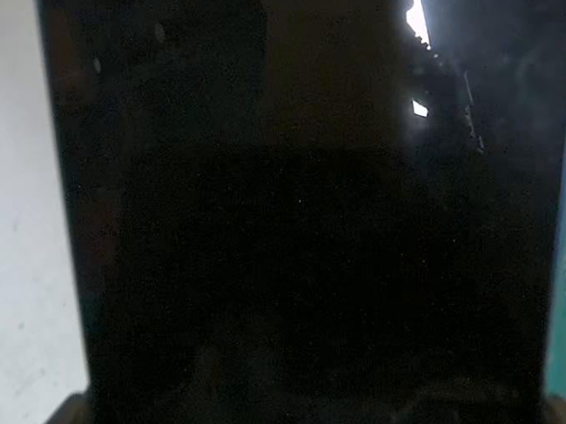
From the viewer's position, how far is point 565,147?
0.079 metres

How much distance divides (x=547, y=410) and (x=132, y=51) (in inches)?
3.23

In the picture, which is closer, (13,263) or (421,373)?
(421,373)

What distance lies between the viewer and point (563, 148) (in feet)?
0.258

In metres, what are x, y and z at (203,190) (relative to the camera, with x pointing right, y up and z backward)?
(-0.012, 0.004, -0.087)

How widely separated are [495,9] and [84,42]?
0.193 feet

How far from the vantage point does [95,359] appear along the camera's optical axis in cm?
10.2

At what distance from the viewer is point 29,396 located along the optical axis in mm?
242

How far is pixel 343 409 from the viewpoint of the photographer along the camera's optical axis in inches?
3.86

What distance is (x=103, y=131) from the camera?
8.6cm

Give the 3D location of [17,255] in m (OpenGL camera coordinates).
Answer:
(-0.099, -0.013, -0.223)

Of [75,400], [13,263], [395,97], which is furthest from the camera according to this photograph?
[13,263]

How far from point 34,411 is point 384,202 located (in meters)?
0.210

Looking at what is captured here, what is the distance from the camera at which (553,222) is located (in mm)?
83

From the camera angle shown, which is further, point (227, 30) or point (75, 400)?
point (75, 400)

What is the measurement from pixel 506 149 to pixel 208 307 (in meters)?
0.051

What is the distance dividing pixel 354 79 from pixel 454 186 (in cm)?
2.1

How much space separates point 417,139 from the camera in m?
0.079

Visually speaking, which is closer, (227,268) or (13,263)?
(227,268)

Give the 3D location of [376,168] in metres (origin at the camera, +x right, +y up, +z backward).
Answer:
(0.014, 0.006, -0.081)

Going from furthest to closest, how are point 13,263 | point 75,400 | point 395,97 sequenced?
point 13,263 > point 75,400 > point 395,97

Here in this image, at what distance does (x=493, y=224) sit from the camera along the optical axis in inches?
3.27
